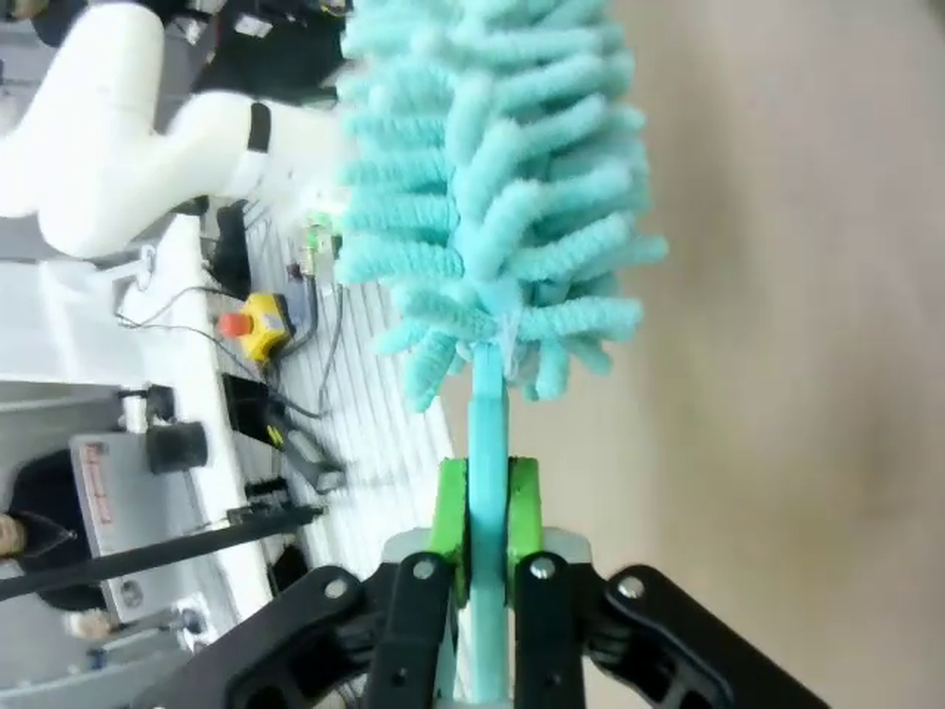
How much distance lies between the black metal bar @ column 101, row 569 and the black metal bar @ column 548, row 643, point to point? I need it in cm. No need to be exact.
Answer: 50 centimetres.
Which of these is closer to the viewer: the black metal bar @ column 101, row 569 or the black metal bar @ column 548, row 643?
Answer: The black metal bar @ column 548, row 643.
